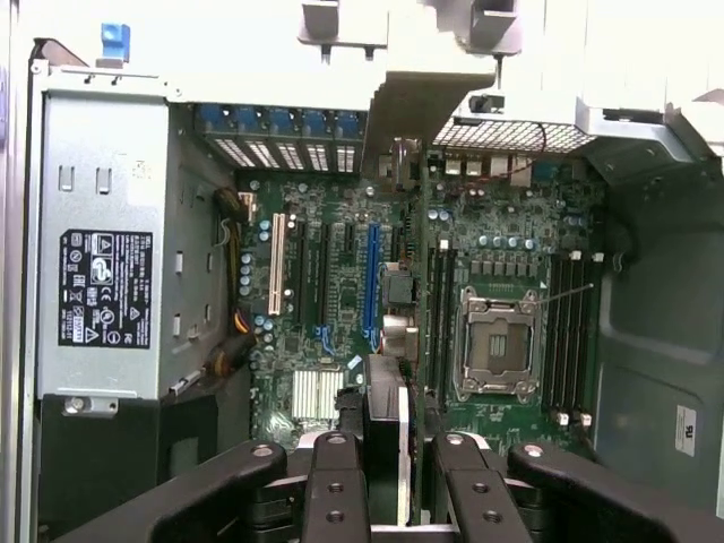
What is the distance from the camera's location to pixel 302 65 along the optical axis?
402 millimetres

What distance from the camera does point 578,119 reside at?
0.247m

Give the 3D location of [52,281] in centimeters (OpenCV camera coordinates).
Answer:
(-16.8, 0.2, 24.1)

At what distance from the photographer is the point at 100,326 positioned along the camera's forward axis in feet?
0.795

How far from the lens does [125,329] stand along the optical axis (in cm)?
24.3

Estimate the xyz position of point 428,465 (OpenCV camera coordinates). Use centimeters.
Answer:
(1.7, 4.8, 11.3)

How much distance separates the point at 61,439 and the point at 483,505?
0.252 meters

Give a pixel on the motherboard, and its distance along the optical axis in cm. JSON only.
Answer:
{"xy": [341, 341], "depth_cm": 39.0}

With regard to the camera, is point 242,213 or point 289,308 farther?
point 289,308

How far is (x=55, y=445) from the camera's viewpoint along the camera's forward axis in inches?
9.50

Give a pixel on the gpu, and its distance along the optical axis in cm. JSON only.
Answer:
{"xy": [385, 424], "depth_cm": 11.8}

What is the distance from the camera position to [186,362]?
289 millimetres

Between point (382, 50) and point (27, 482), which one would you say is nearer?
point (27, 482)

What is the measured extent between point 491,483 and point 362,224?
1.039 ft

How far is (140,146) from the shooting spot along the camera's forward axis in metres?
0.241

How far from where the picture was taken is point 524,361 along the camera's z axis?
39.6 cm

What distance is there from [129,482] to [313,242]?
22.2 cm

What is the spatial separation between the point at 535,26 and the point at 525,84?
0.055 metres

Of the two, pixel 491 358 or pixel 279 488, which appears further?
pixel 491 358

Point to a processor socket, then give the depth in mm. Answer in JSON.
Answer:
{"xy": [498, 345], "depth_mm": 395}
